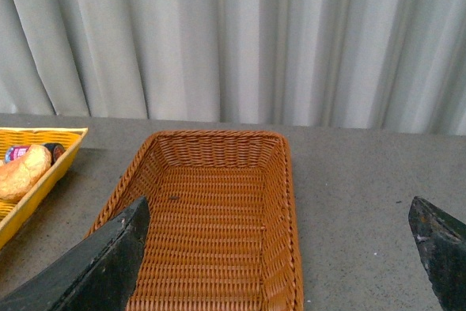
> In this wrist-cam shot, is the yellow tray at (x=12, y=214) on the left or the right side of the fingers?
left
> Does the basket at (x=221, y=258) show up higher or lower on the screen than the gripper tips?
lower
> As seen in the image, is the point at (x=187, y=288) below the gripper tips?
yes
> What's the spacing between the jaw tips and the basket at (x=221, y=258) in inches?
12.8
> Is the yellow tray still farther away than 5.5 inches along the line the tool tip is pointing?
yes
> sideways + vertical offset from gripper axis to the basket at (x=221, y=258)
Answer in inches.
left 1.6 / down 10.4
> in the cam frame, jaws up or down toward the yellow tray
down
